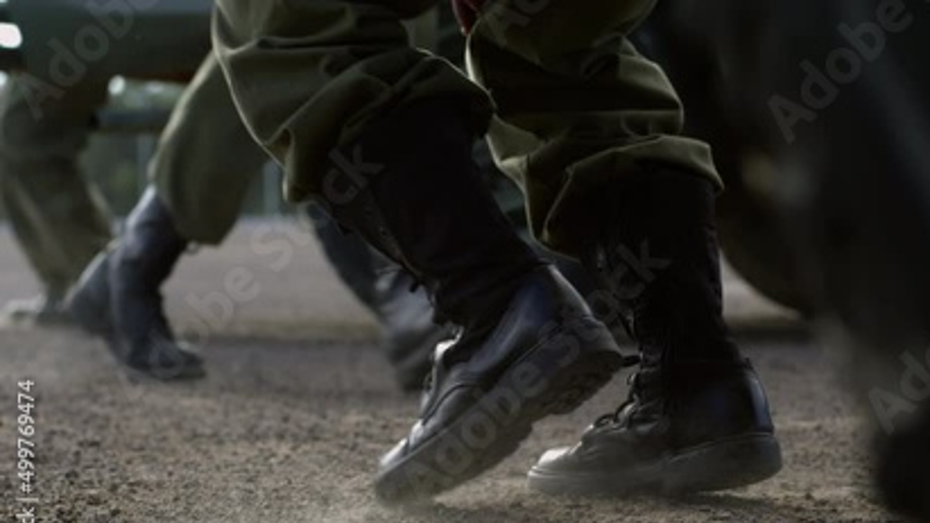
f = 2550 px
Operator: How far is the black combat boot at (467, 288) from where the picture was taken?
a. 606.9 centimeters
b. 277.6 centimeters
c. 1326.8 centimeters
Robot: b. 277.6 centimeters
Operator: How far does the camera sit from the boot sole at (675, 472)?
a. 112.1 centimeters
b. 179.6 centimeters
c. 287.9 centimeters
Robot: c. 287.9 centimeters
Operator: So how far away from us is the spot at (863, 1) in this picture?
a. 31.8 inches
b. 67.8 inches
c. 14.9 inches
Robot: b. 67.8 inches
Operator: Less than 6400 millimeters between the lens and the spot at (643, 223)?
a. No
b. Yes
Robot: b. Yes
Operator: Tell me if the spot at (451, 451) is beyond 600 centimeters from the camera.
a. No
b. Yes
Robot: a. No
